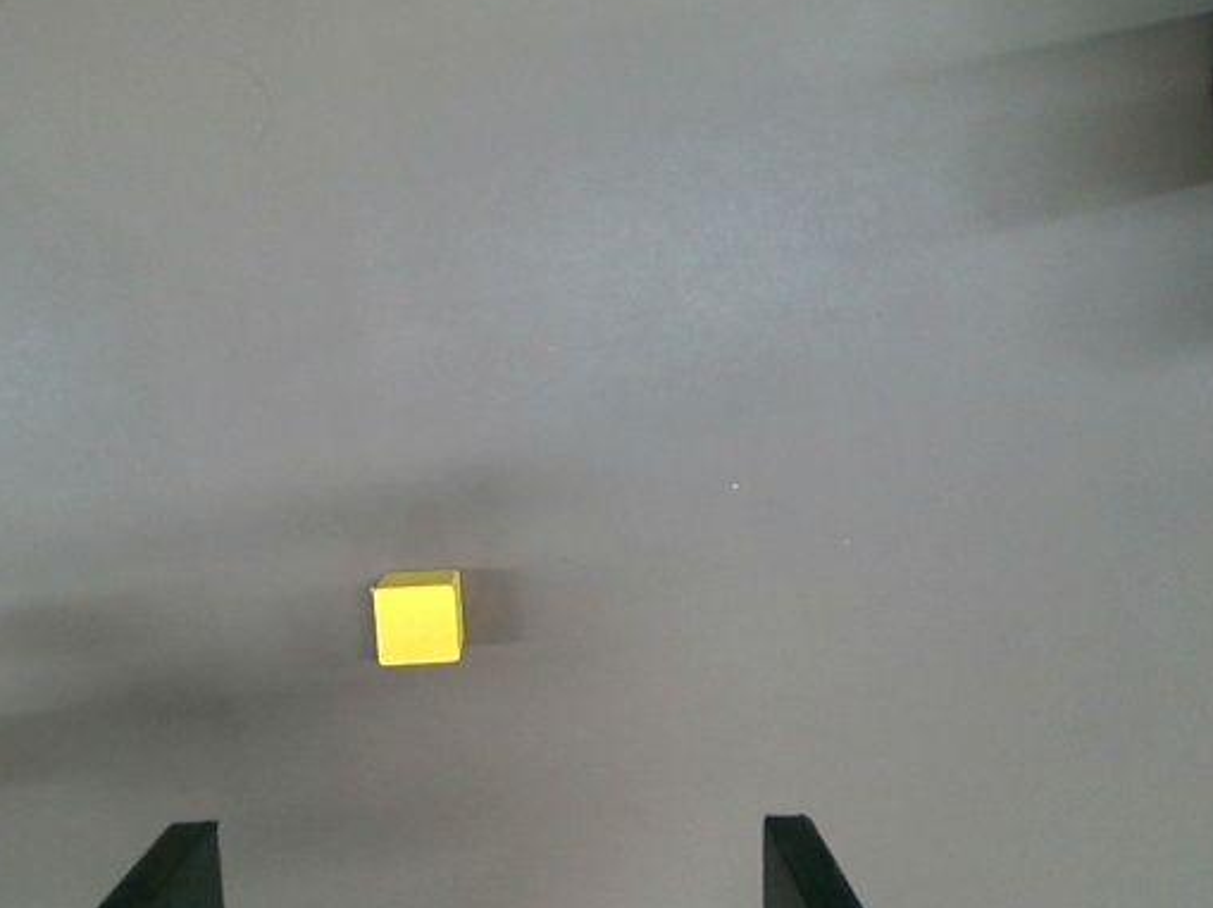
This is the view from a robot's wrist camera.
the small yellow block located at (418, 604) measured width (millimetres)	54
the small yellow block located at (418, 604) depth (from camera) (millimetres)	560
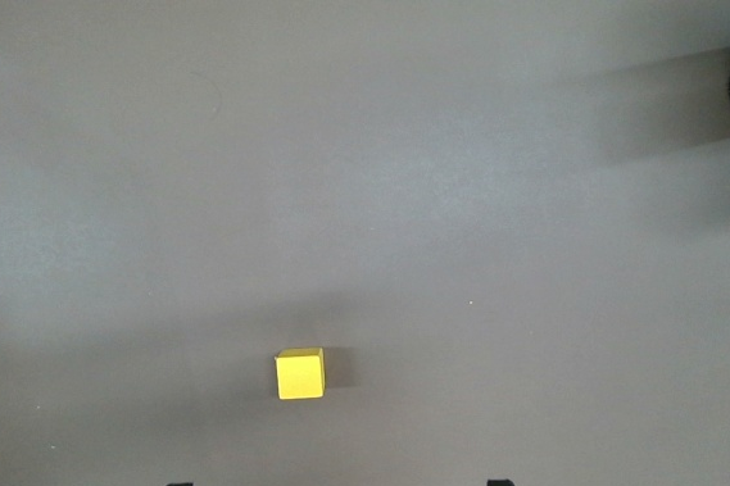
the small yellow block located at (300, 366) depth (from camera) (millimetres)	560
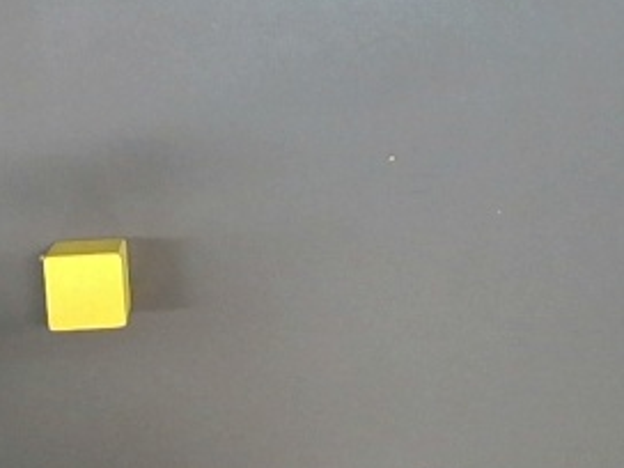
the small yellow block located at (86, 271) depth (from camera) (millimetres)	560
